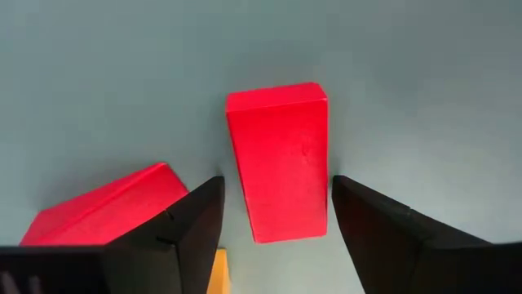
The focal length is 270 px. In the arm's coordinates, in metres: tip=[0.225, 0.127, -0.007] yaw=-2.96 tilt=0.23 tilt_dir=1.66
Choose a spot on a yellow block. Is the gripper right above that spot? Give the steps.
Yellow block: at (220, 280)
Going straight down, the gripper lands at: (285, 192)
Offset right in the image ≈ -0.027 m
Offset up in the image ≈ -0.038 m
Image right, in the arm's axes = (cos(yaw), sin(yaw)) = (cos(-2.96), sin(-2.96)) = (-0.984, -0.181)
Image up, in the arm's axes = (-sin(yaw), cos(yaw)) = (0.181, -0.984)
Move = offset right × image right + offset up × image up = -0.027 × (-0.984, -0.181) + (-0.038) × (0.181, -0.984) = (0.020, 0.042) m
New position = tip + move = (0.225, 0.127) + (0.020, 0.042) = (0.245, 0.169) m
Distance to move = √(0.020² + 0.042²) = 0.047 m
Lined up (within 0.02 m)? 0.047 ≥ 0.02, so no
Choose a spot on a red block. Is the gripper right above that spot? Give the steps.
Red block: at (276, 115)
Going straight down, the gripper lands at: (285, 192)
Offset right in the image ≈ -0.005 m
Offset up in the image ≈ 0.039 m
Image right, in the arm's axes = (cos(yaw), sin(yaw)) = (cos(-2.96), sin(-2.96)) = (-0.984, -0.181)
Image up, in the arm's axes = (-sin(yaw), cos(yaw)) = (0.181, -0.984)
Move = offset right × image right + offset up × image up = -0.005 × (-0.984, -0.181) + 0.039 × (0.181, -0.984) = (0.012, -0.037) m
New position = tip + move = (0.225, 0.127) + (0.012, -0.037) = (0.237, 0.090) m
Distance to move = √(0.012² + (-0.037)²) = 0.039 m
Lined up (within 0.02 m)? 0.039 ≥ 0.02, so no
